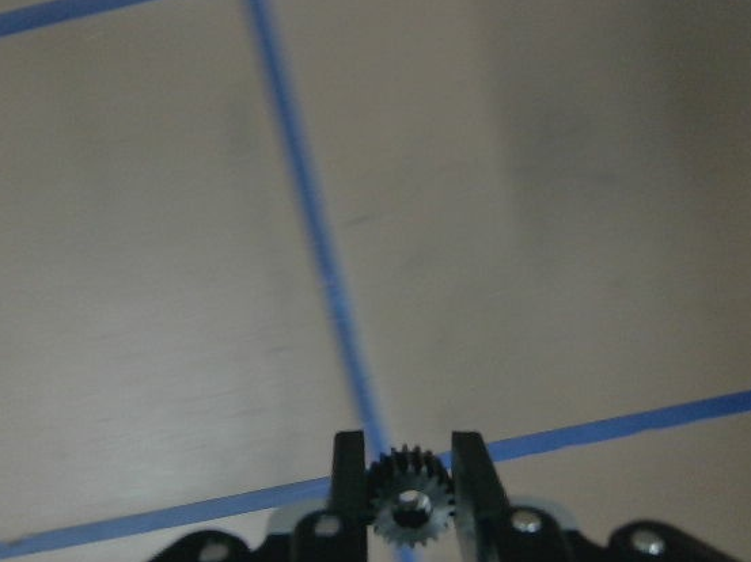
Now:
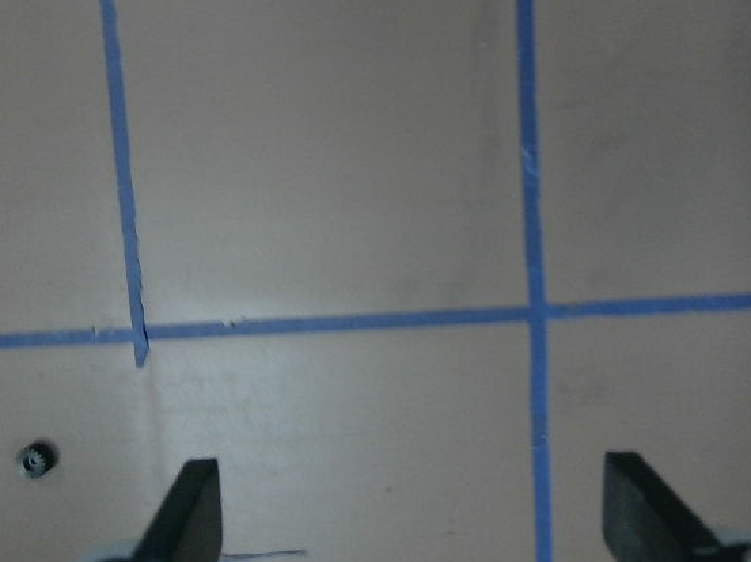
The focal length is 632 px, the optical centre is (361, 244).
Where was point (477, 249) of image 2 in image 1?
[291, 406]
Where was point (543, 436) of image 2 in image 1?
out of view
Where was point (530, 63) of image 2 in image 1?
[308, 173]
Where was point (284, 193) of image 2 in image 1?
[42, 377]
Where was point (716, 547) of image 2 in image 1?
on the gripper
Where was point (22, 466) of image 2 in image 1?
out of view
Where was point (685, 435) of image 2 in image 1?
out of view
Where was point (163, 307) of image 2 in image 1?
out of view
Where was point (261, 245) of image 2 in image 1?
[27, 443]
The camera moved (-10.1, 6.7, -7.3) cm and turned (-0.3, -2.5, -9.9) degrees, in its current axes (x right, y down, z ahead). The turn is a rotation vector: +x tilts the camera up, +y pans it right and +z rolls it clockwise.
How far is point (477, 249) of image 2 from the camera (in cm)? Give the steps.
In image 1: (291, 406)
Lens distortion: small
With the camera's turn undone = (291, 406) rotated by (0.3, 2.5, 9.9) degrees = (292, 390)
Parallax in x = 292 - 477 = -185 px
Pixels from centre = 292 - 361 = -69 px
Depth = (focal length * move right - pixels from centre * move ahead) / parallax = (632 * (-10.1) - (-69) * (-7.3)) / (-185) = (-6383.2 - 503.7) / (-185) = -6886.9 / (-185) = 37.2 cm
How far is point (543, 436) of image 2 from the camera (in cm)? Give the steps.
In image 1: out of view, so can't triangulate
Estimated depth ≈ 38.5 cm
